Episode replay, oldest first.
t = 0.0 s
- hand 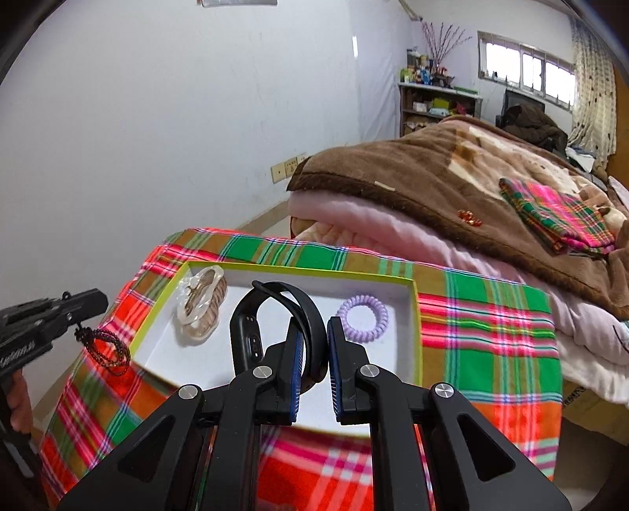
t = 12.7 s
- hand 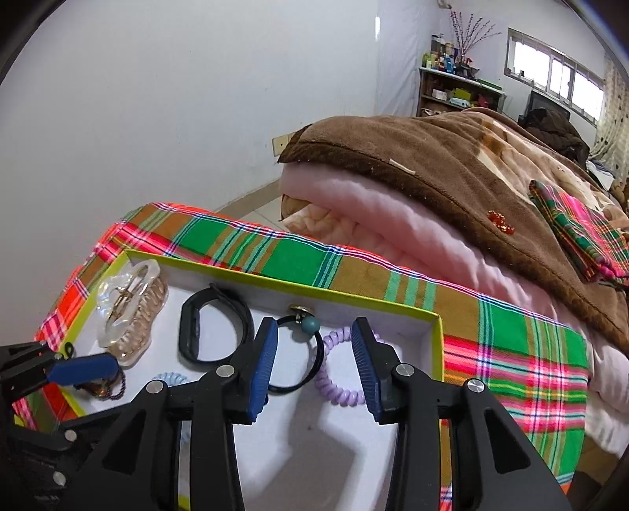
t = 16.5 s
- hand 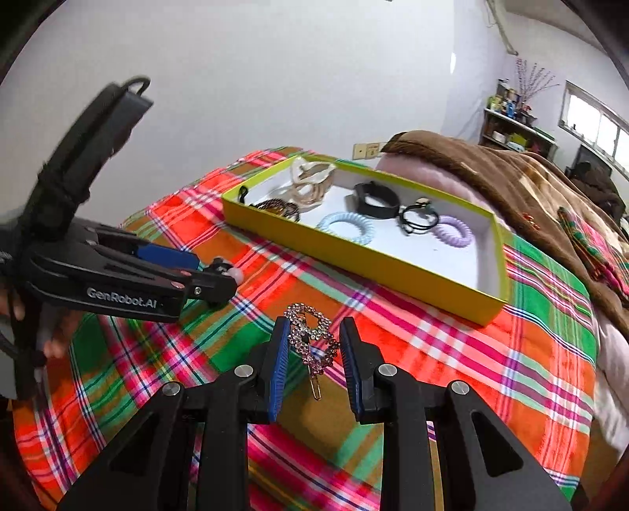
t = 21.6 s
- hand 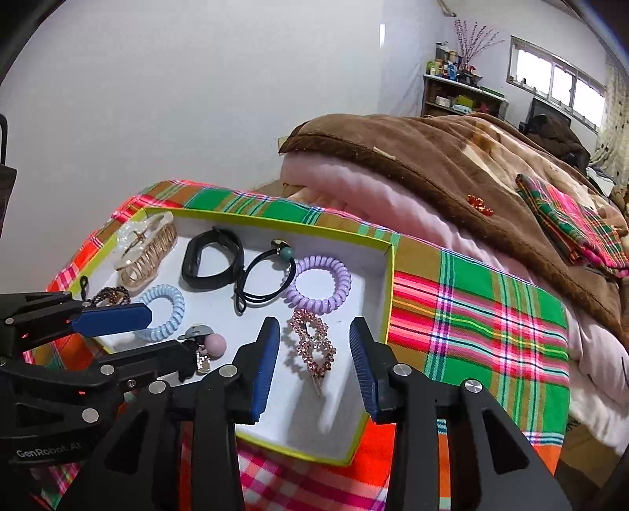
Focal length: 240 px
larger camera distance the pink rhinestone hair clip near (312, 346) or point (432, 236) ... point (432, 236)
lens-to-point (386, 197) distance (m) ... 0.329
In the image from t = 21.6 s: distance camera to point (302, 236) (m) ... 0.194
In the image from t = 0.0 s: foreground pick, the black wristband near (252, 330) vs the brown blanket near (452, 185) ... black wristband
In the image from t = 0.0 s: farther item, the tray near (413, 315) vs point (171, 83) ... point (171, 83)
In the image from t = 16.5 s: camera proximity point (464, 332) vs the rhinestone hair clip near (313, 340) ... rhinestone hair clip near (313, 340)
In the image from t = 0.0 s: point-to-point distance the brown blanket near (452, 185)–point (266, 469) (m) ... 0.583
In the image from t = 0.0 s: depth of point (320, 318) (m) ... 0.116
